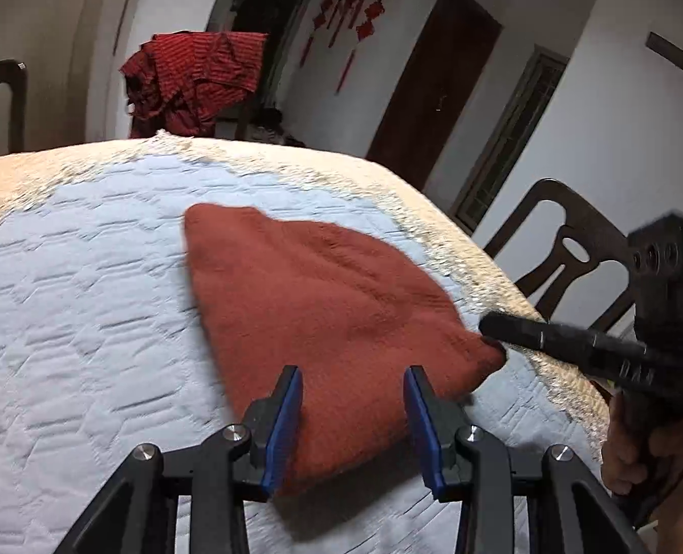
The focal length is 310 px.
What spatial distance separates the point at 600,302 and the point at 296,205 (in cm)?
85.5

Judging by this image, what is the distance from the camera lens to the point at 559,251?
0.636m

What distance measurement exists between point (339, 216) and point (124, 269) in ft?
0.827

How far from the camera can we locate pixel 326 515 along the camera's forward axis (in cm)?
13.0

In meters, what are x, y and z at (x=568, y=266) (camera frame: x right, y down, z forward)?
(0.551, -0.032, 0.613)

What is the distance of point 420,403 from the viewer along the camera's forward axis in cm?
9.1

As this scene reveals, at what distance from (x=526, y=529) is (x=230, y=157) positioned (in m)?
0.545

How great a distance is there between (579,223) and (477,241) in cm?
93.7

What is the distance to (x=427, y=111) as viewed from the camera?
2.476m

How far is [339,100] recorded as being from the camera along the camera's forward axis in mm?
2443

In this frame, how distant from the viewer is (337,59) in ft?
7.700

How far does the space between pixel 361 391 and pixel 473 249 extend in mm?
404

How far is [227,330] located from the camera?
0.156 metres

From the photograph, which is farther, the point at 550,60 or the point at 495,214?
the point at 550,60

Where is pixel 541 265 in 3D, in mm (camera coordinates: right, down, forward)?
(507, -36, 678)

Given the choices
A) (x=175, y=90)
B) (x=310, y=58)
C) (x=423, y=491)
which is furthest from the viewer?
(x=310, y=58)

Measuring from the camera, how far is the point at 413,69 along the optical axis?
6.663ft

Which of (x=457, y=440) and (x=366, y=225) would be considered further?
(x=366, y=225)

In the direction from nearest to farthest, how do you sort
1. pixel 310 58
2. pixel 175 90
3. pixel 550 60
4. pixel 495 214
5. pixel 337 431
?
pixel 337 431 → pixel 175 90 → pixel 495 214 → pixel 550 60 → pixel 310 58

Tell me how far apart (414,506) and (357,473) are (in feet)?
0.138

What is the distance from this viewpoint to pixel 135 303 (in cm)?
18.8

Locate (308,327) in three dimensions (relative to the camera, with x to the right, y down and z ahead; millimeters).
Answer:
(-18, 27, 164)
